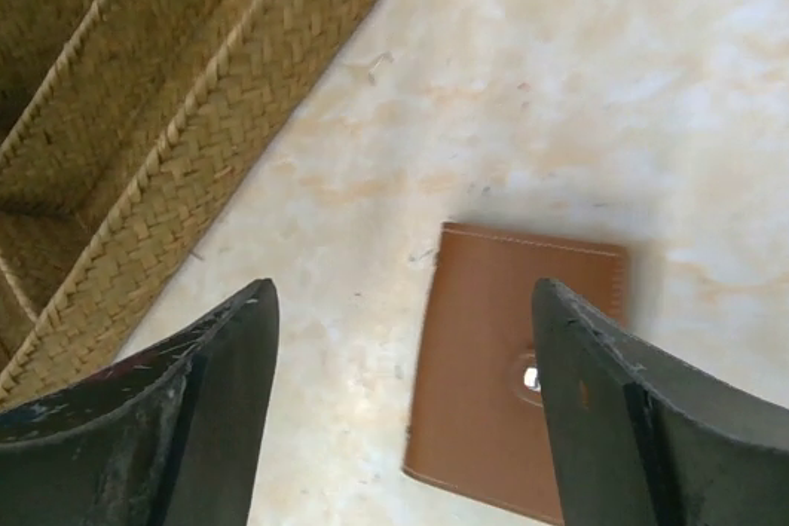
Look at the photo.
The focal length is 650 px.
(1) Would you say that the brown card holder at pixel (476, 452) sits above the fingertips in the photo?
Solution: no
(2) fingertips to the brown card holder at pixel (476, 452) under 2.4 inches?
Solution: no
